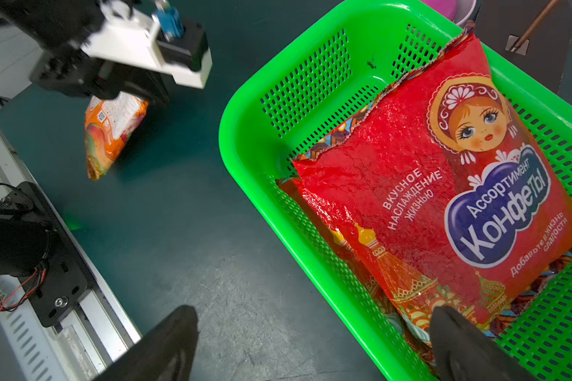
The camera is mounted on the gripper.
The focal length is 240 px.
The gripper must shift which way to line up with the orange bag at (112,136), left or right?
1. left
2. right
1.
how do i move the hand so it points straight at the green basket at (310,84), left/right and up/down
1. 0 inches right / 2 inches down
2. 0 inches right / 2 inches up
2.
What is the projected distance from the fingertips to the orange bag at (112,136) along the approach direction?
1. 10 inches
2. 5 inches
1.
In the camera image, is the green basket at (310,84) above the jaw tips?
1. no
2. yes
2.
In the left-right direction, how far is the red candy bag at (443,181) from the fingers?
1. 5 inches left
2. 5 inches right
2.
